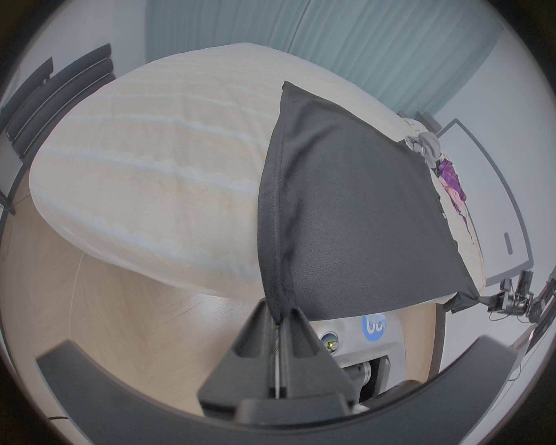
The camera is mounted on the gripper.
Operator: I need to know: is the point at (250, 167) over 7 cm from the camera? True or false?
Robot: true
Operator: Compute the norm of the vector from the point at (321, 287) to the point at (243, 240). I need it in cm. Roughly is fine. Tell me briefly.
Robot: Going straight from the point at (321, 287) to the point at (243, 240) covers 8 cm.
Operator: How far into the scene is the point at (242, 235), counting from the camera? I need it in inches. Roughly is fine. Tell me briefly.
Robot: In this image, the depth of the point at (242, 235) is roughly 5 in.
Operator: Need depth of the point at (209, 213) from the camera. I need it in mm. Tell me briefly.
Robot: From the lens, the point at (209, 213) is about 127 mm away.
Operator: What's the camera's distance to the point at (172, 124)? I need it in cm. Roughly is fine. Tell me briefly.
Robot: The z-distance from the camera to the point at (172, 124) is 15 cm.
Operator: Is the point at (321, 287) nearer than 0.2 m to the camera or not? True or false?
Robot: true
